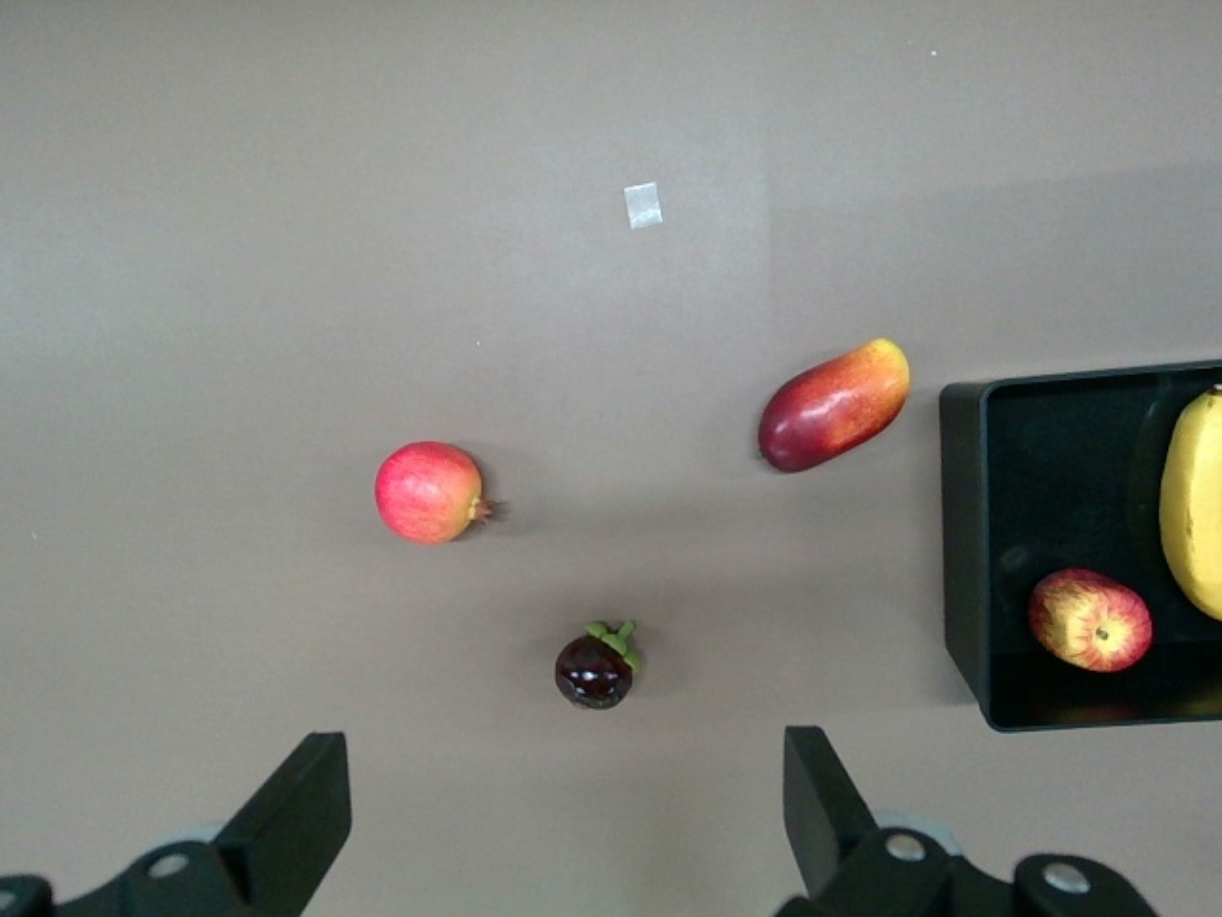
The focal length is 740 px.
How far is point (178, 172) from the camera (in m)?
0.568
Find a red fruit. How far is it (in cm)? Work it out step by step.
Position in the image: (430, 486)
Edges: (383, 515), (477, 468)
Size in the image = √((477 − 383)² + (515 − 468)²) = 105 px
Real size ≈ 7.6 cm
Depth = focal length × real size ÷ size in the image = 740 × 7.6 ÷ 105 = 53.6 cm
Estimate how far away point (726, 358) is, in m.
0.565
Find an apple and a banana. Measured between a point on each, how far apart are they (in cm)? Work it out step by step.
Apple: at (1089, 619), depth ≈ 51.8 cm
Banana: at (1190, 497), depth ≈ 53.0 cm
Offset in the image plane ≈ 11.8 cm
Depth offset = 53.0 − 51.8 = 1.2 cm
Distance = √(offset in the image plane² + depth offset²) = √(11.8² + 1.2²) = 11.9 cm
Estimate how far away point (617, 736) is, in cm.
62.7
